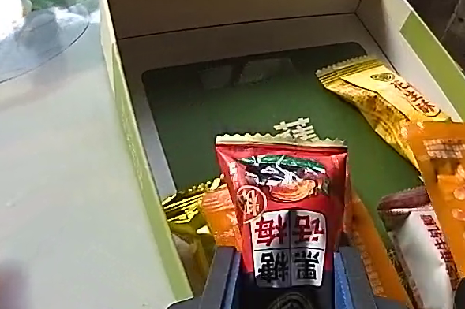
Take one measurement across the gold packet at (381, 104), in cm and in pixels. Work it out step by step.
Physical size ~ 2.6 cm
Edges: (367, 121), (402, 80)
Size in the image = sqrt((402 - 367)**2 + (121 - 80)**2) = 54 px
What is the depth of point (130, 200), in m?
0.18
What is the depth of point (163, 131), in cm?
19.8
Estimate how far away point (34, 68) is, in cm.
20.5
